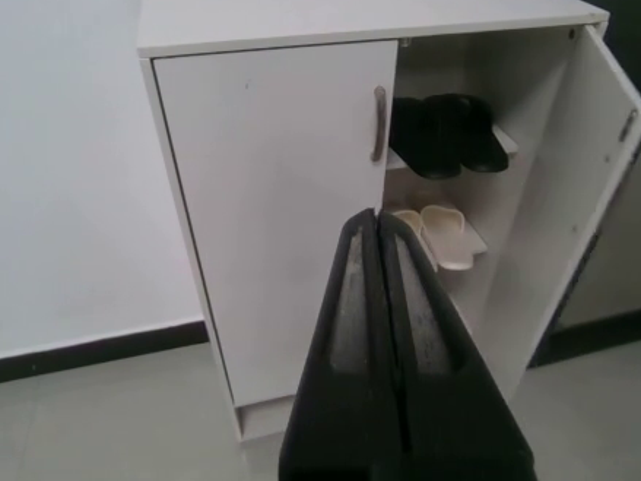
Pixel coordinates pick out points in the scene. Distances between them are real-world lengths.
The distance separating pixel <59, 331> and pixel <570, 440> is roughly 109.5 centimetres.
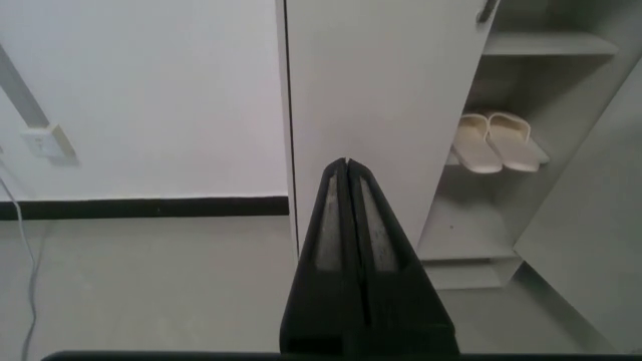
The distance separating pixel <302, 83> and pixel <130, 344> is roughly 66.4 centimetres.
